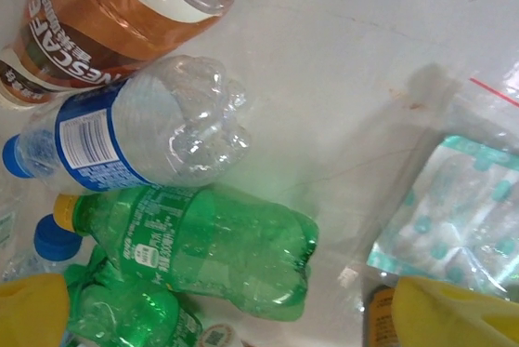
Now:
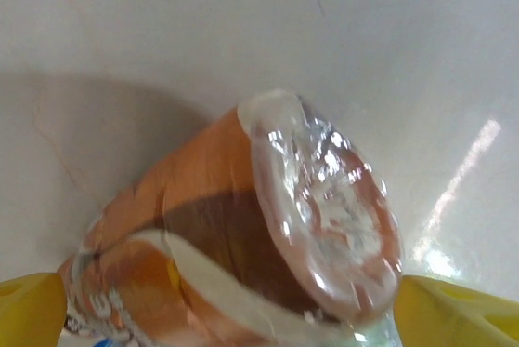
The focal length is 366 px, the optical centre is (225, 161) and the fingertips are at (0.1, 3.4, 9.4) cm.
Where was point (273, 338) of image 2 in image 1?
out of view
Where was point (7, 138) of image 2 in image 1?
out of view
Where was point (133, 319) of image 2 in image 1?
[52, 5]
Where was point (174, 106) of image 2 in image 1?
out of view
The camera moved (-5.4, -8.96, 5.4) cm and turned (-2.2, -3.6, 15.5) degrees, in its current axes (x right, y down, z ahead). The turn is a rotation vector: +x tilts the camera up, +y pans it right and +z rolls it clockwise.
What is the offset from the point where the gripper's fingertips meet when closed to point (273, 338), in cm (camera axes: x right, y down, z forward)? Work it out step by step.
Same point in image 1: out of view, so can't triangulate
Depth ≈ 7.4 cm
Right of the camera = (x − centre x) × depth / focal length = (273 − 225) × 7.4 / 366 = 1.0 cm
Down from the camera = (y − centre y) × depth / focal length = (338 − 161) × 7.4 / 366 = 3.6 cm
From the fingertips = (right, down, depth) − fingertips = (1.0, 3.6, 7.4) − (0.1, 3.4, 9.4) = (0.9, 0.2, -2.0) cm
Between the fingers? yes
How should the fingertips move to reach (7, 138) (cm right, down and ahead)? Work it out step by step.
Same point in image 1: out of view, so can't triangulate
Depth ≈ 15.2 cm
Right of the camera = (x − centre x) × depth / focal length = (7 − 225) × 15.2 / 366 = -9.1 cm
Down from the camera = (y − centre y) × depth / focal length = (138 − 161) × 15.2 / 366 = -1.0 cm
From the fingertips = (right, down, depth) − fingertips = (-9.1, -1.0, 15.2) − (0.1, 3.4, 9.4) = (-9.2, -4.4, 5.8) cm
Between the fingers? no
